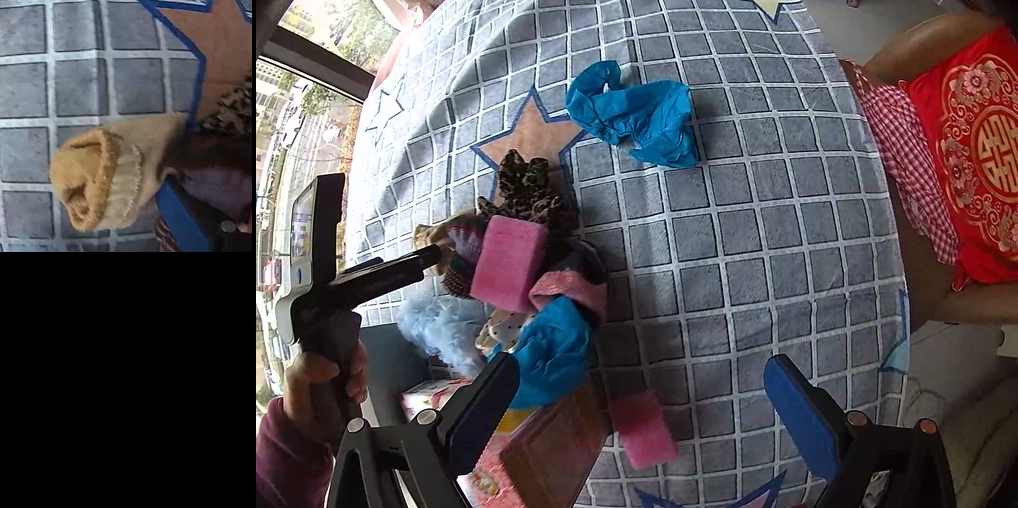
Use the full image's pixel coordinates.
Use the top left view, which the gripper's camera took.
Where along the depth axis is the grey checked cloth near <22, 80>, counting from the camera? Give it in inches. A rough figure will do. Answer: 5 inches
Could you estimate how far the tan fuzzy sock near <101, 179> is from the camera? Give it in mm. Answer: 97 millimeters
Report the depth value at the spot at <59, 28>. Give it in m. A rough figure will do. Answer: 0.13 meters
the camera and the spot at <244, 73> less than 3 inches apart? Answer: Nope
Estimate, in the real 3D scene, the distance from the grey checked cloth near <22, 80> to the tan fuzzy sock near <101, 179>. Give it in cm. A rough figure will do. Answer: 8 centimeters
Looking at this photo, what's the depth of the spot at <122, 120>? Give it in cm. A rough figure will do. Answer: 14 centimeters
